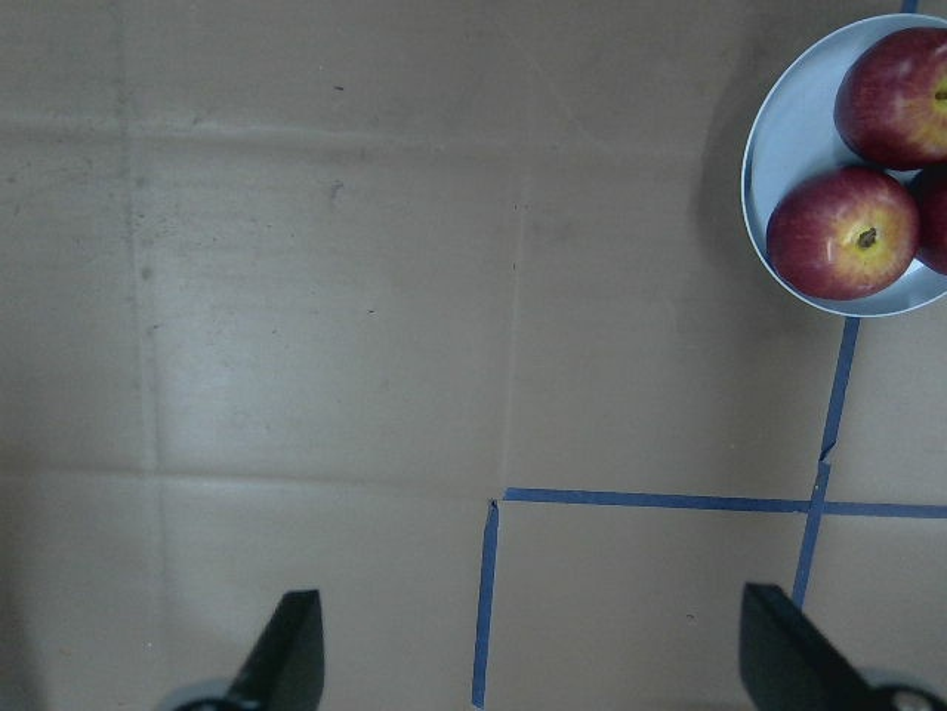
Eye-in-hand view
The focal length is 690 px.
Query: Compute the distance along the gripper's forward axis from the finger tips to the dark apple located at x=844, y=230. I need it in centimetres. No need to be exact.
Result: 24
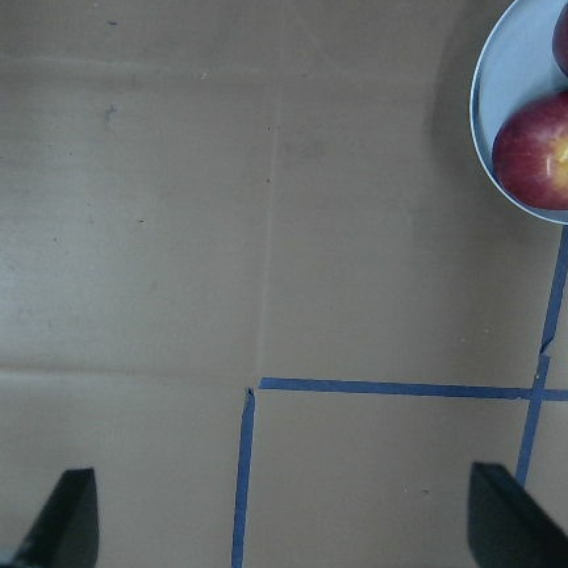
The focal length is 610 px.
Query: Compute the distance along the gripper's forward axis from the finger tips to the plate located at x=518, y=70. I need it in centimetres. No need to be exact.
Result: 29
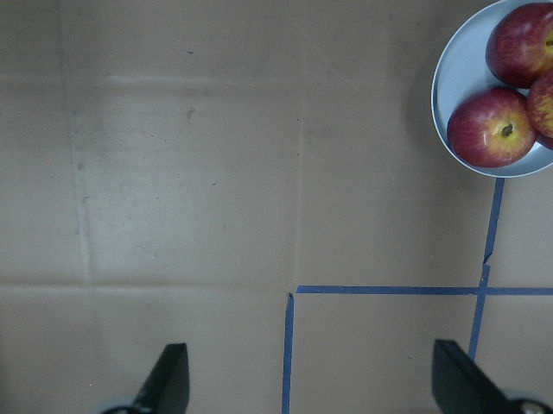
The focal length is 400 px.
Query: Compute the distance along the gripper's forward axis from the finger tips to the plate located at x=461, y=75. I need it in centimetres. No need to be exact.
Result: 28
